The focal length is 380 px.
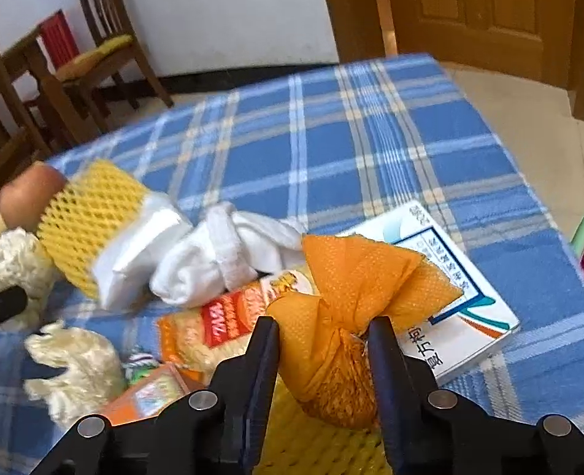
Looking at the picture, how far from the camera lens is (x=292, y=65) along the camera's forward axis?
146.2 centimetres

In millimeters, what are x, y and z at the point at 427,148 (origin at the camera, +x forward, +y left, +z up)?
(249, -94, 62)

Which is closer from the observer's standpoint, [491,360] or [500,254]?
[491,360]

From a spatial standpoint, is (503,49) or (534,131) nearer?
(534,131)

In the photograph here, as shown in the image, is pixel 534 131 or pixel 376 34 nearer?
pixel 534 131

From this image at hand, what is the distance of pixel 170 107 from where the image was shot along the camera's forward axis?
1.824 m

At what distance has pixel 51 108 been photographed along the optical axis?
113.8 cm

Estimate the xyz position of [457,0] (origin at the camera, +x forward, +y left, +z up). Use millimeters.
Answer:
(1165, -624, 929)

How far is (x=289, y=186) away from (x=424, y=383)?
0.637 feet

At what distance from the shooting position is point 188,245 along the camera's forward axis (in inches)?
7.18

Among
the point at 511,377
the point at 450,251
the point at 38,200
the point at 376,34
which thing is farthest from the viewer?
the point at 376,34

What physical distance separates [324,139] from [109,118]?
2.157m

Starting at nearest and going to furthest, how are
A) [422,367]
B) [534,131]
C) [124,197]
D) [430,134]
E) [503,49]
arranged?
[422,367] < [124,197] < [430,134] < [534,131] < [503,49]

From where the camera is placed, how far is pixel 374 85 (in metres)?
0.326

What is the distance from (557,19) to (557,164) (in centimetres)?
57.8

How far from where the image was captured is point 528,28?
104.5 centimetres

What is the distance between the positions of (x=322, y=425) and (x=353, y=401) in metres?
0.014

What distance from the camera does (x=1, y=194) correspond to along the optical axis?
278mm

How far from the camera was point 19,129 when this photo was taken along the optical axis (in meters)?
0.904

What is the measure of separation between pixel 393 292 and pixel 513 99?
1379 millimetres

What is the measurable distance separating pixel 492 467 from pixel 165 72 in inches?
82.75

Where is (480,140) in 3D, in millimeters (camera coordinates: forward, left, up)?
(241, -134, 69)

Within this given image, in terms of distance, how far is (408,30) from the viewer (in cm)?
140.5
